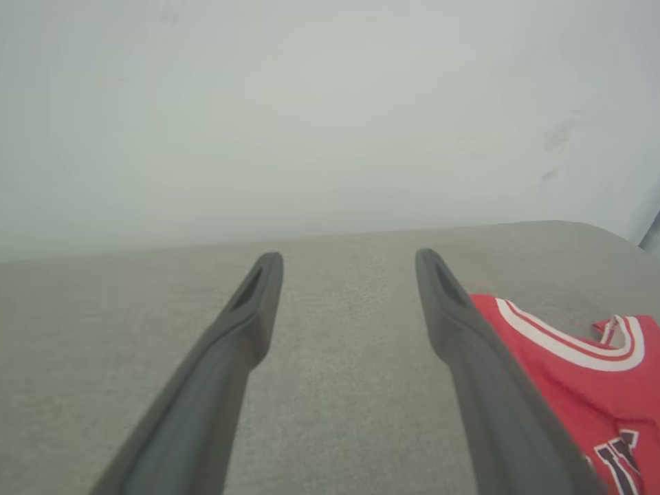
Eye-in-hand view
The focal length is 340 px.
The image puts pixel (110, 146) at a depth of 0.505 m.
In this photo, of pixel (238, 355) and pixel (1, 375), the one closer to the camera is pixel (238, 355).
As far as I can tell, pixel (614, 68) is 0.604 m from the camera.
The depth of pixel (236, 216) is 0.604 m.
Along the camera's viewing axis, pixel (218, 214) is 0.594 m out.
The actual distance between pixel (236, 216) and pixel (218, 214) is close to 0.030 m.
